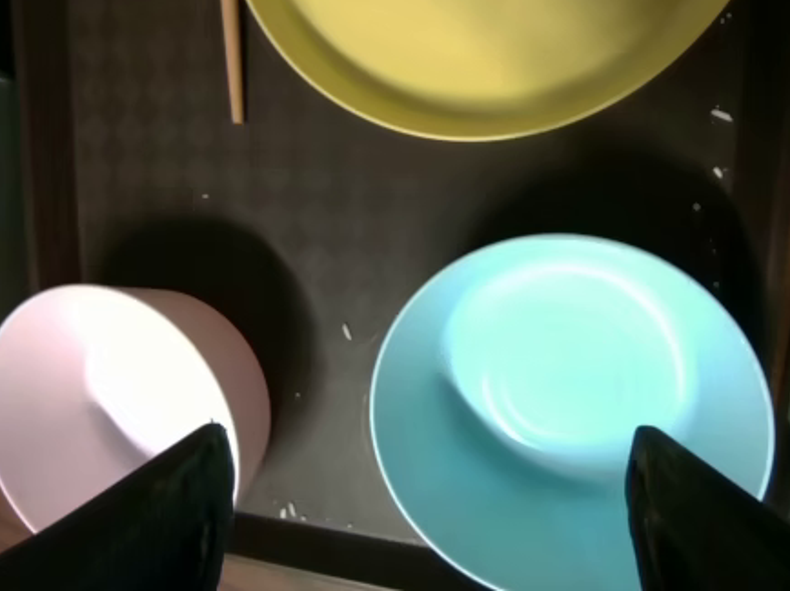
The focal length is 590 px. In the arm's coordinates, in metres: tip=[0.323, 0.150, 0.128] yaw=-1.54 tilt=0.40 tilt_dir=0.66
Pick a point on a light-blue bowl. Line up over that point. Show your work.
Light-blue bowl: pixel (563, 344)
Where the gripper would land: (509, 317)
Error right in the image ≈ 0.020 m
Error up in the image ≈ -0.010 m
Image right, in the arm's axes = (cos(yaw), sin(yaw)) = (cos(-1.54), sin(-1.54)) = (0.031, -1.000)
Image up, in the arm's axes = (-sin(yaw), cos(yaw)) = (1.000, 0.031)
Move = error right · image right + error up · image up = 0.020 · (0.031, -1.000) + (-0.010) · (1.000, 0.031) = (-0.009, -0.020) m
Target = tip + move = (0.323, 0.150) + (-0.009, -0.020) = (0.314, 0.130) m
Distance to move = √((-0.009)² + (-0.020)²) = 0.022 m
Lined up before the move (within 0.02 m)? 0.022 ≥ 0.02, so no
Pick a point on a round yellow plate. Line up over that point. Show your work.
Round yellow plate: pixel (474, 37)
Where the gripper would land: (509, 317)
Error right in the image ≈ -0.014 m
Error up in the image ≈ 0.101 m
Image right, in the arm's axes = (cos(yaw), sin(yaw)) = (cos(-1.54), sin(-1.54)) = (0.031, -1.000)
Image up, in the arm's axes = (-sin(yaw), cos(yaw)) = (1.000, 0.031)
Move = error right · image right + error up · image up = -0.014 · (0.031, -1.000) + 0.101 · (1.000, 0.031) = (0.101, 0.017) m
Target = tip + move = (0.323, 0.150) + (0.101, 0.017) = (0.424, 0.167) m
Distance to move = √(0.101² + 0.017²) = 0.102 m
Lined up before the move (within 0.02 m)? 0.102 ≥ 0.02, so no
